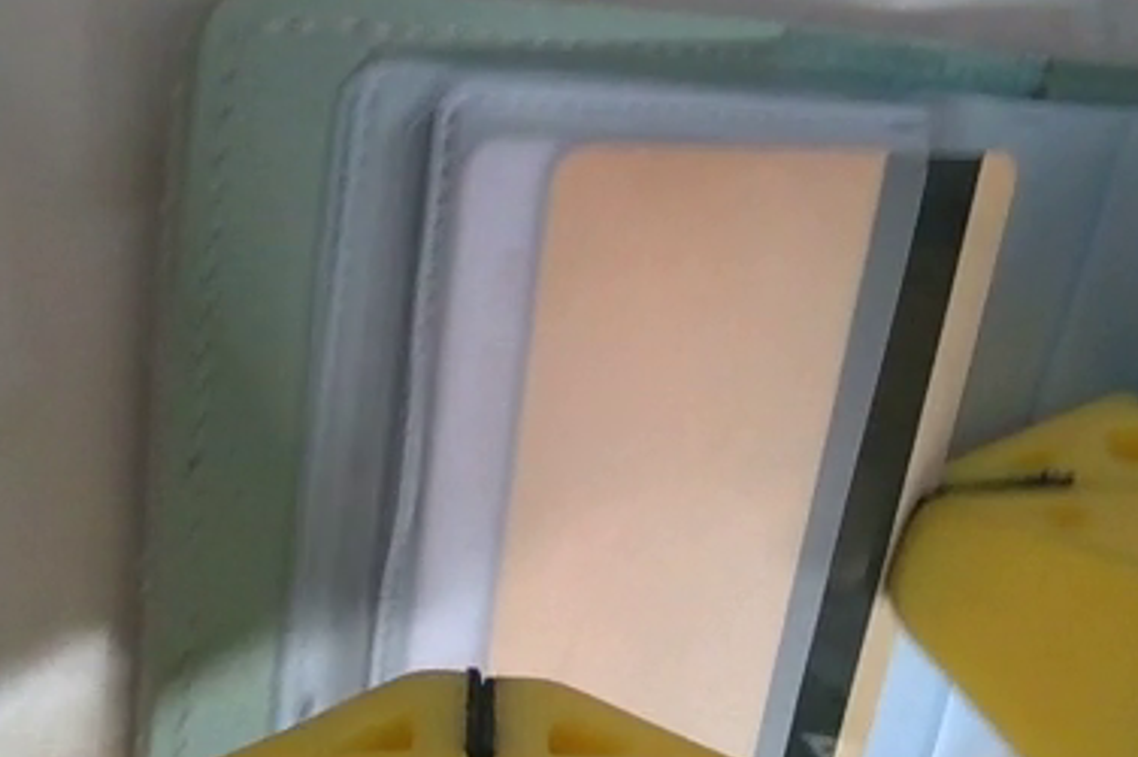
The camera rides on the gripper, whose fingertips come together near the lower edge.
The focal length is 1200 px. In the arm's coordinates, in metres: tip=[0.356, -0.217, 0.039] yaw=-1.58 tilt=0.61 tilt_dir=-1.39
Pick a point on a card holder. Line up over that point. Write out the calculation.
Card holder: at (237, 416)
Going straight down, the gripper lands at: (395, 651)
Error right in the image ≈ -0.011 m
Error up in the image ≈ 0.025 m
Image right, in the arm's axes = (cos(yaw), sin(yaw)) = (cos(-1.58), sin(-1.58)) = (-0.009, -1.000)
Image up, in the arm's axes = (-sin(yaw), cos(yaw)) = (1.000, -0.009)
Move = error right * image right + error up * image up = -0.011 * (-0.009, -1.000) + 0.025 * (1.000, -0.009) = (0.025, 0.011) m
Target = tip + move = (0.356, -0.217) + (0.025, 0.011) = (0.381, -0.206) m
Distance to move = sqrt(0.025^2 + 0.011^2) = 0.027 m
Already lined up (within 0.02 m)? 0.027 >= 0.02, so no
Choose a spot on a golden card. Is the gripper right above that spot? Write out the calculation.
Golden card: at (691, 416)
Going straight down, the gripper lands at: (395, 651)
Error right in the image ≈ 0.032 m
Error up in the image ≈ 0.015 m
Image right, in the arm's axes = (cos(yaw), sin(yaw)) = (cos(-1.58), sin(-1.58)) = (-0.009, -1.000)
Image up, in the arm's axes = (-sin(yaw), cos(yaw)) = (1.000, -0.009)
Move = error right * image right + error up * image up = 0.032 * (-0.009, -1.000) + 0.015 * (1.000, -0.009) = (0.015, -0.032) m
Target = tip + move = (0.356, -0.217) + (0.015, -0.032) = (0.371, -0.249) m
Distance to move = sqrt(0.015^2 + (-0.032)^2) = 0.035 m
Lined up (within 0.02 m)? 0.035 >= 0.02, so no
